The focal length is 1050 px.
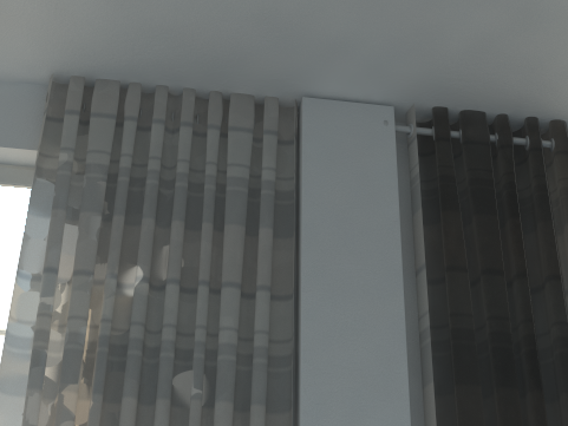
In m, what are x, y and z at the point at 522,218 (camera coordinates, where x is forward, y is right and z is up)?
(4.15, 0.95, -0.02)

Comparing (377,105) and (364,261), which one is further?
(377,105)

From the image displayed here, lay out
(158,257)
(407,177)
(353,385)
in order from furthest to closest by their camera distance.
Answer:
(407,177), (158,257), (353,385)

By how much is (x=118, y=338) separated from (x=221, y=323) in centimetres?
35

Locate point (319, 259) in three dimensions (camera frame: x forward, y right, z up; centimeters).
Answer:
(379, 13, -17)

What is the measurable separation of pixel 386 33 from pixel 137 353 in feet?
4.81

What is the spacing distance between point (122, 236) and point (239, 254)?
423mm

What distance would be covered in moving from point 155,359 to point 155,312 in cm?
18

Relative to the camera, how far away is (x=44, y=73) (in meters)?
4.10

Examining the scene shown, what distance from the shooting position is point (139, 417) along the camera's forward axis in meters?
3.47

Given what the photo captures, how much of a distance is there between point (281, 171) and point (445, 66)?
0.75 m

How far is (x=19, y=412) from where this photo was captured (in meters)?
3.42

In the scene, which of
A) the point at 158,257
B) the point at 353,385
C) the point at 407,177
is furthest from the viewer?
the point at 407,177

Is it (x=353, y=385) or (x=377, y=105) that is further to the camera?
(x=377, y=105)

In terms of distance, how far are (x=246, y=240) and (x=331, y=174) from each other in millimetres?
418

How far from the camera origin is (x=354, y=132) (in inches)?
162

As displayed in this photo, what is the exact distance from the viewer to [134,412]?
11.3 feet

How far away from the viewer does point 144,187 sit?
3.95m

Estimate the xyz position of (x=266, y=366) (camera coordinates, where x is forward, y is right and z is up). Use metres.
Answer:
(3.57, -0.06, -0.52)

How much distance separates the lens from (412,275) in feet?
13.0

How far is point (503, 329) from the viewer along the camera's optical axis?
12.3 ft

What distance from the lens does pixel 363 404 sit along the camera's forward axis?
11.6 feet

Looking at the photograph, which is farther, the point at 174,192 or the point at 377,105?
the point at 377,105
